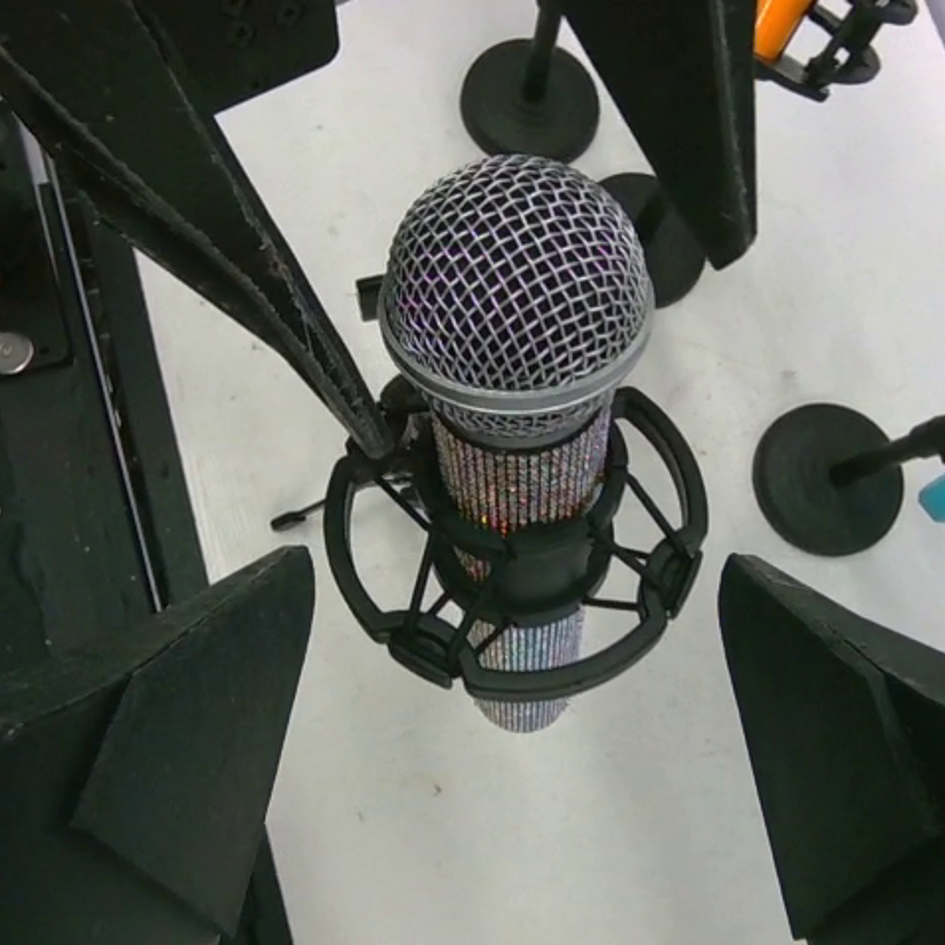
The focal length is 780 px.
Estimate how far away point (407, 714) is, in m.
0.507
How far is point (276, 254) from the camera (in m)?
0.121
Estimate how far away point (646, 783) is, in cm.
51.9
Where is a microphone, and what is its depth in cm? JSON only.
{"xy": [516, 302], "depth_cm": 13.1}
